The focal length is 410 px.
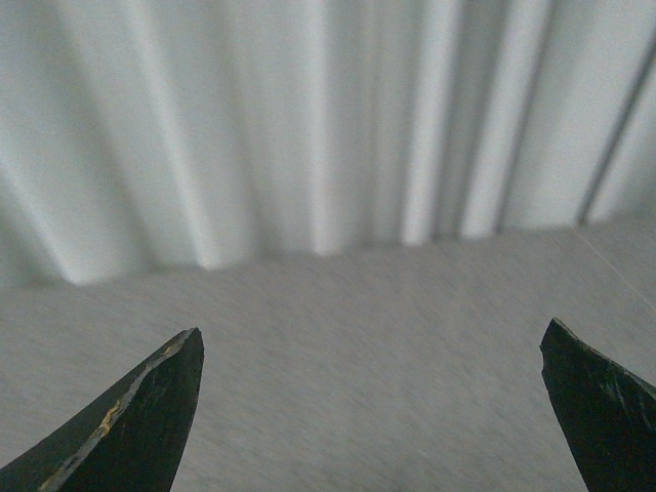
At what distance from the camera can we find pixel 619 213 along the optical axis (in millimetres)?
561

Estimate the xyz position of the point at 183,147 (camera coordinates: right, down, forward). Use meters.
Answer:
(-0.146, -0.107, 0.415)

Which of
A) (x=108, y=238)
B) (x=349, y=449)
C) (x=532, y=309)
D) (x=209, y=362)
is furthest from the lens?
(x=108, y=238)

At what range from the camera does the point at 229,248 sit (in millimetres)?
503

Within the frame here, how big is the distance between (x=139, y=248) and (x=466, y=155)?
41.3cm

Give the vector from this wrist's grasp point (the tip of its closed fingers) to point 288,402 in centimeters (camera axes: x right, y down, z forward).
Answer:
(-4.3, 11.1, 25.9)

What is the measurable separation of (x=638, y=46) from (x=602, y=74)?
3.7cm

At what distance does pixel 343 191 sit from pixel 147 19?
0.253 metres

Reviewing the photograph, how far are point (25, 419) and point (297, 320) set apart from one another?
0.851 ft

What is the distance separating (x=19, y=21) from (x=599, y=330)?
0.606 metres

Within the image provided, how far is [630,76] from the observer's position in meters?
0.442

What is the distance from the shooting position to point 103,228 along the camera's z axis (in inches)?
18.44

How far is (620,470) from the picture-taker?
75 mm

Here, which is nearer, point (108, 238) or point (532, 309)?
point (532, 309)

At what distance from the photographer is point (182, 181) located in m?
0.435

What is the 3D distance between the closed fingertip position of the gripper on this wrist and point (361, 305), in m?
0.354

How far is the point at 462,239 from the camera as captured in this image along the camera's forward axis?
1.782 ft

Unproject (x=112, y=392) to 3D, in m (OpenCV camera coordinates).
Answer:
(-0.039, 0.025, 0.074)

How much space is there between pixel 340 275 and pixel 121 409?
0.429 m

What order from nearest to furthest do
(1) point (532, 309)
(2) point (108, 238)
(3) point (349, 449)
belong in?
(3) point (349, 449), (1) point (532, 309), (2) point (108, 238)

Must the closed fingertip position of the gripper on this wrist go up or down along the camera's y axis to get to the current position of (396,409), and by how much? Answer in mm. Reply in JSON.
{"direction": "down", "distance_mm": 114}

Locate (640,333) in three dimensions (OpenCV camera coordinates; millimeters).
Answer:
(312, 82, 405)

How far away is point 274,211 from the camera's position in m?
0.494

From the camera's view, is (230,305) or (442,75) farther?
(230,305)

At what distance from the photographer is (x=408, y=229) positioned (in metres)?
0.524

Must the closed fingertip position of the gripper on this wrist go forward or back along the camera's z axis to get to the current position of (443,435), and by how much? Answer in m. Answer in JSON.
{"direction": "forward", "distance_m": 0.231}
